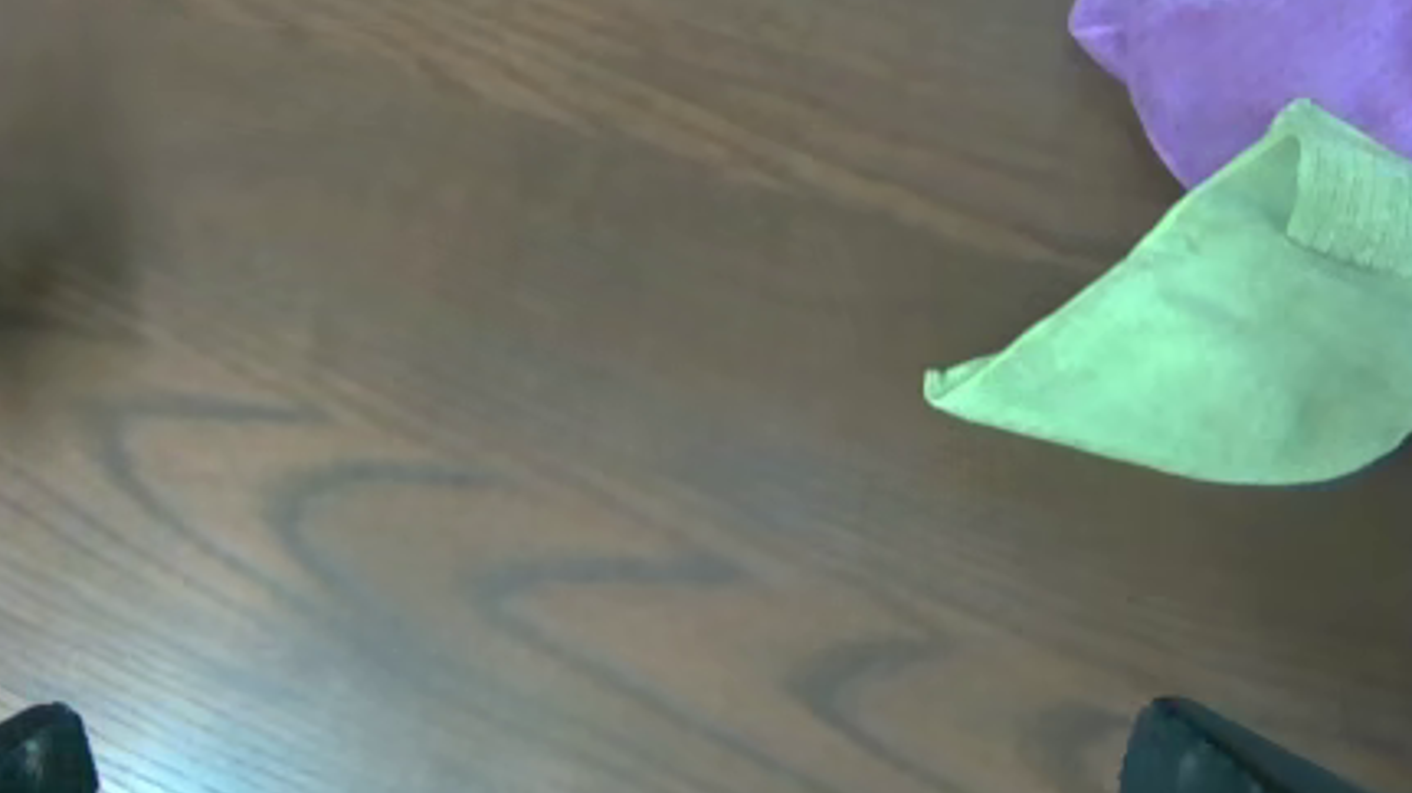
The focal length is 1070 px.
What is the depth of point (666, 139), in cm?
51.9
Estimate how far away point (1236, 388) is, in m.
0.437
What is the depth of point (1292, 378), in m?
0.433
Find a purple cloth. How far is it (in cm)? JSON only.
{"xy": [1393, 21], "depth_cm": 46.3}
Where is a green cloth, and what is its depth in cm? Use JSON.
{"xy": [1357, 303], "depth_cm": 43.1}
